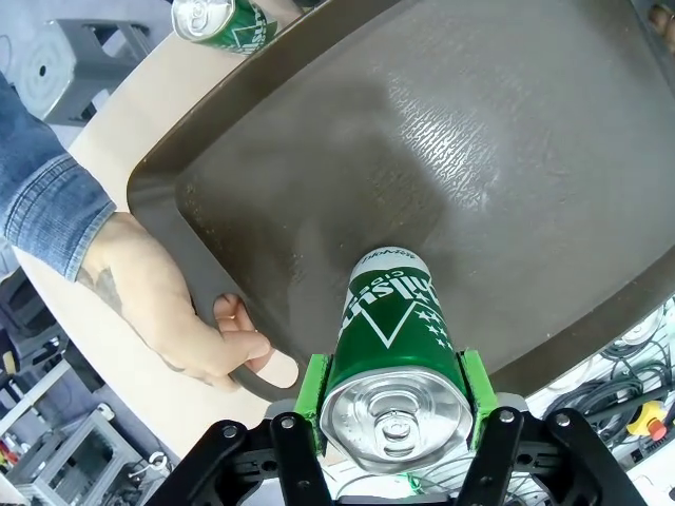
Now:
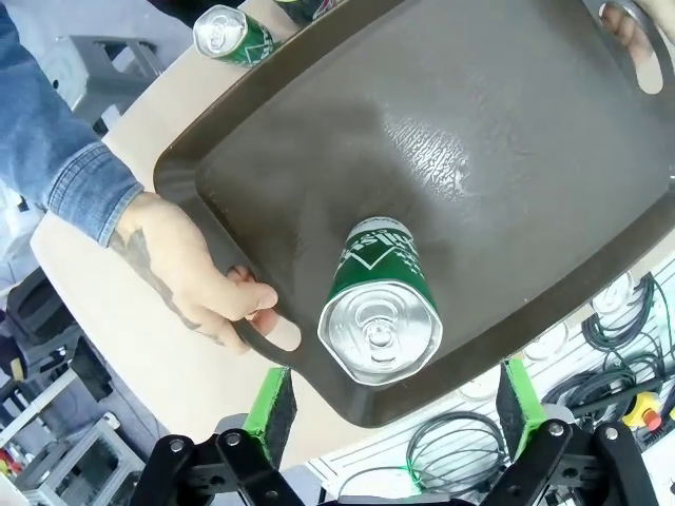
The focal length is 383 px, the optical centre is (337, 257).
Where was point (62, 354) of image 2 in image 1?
[56, 345]
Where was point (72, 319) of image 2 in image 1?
hidden
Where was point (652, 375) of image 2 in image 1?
[659, 384]
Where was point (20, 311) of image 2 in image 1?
[11, 303]
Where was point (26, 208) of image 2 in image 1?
hidden
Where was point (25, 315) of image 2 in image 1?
[17, 307]
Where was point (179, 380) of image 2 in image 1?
[168, 390]
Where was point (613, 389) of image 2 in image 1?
[619, 398]
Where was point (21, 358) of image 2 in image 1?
[13, 351]
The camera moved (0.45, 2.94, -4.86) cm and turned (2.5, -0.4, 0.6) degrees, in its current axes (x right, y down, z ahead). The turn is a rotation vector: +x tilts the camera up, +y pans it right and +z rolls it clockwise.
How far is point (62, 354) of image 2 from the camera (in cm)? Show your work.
Match in image 1: (56, 345)
Lens distortion: too large to triangulate
Depth ~ 166.8 cm
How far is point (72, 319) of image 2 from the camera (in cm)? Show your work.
Match in image 1: hidden, so can't triangulate
Depth ~ 149.3 cm
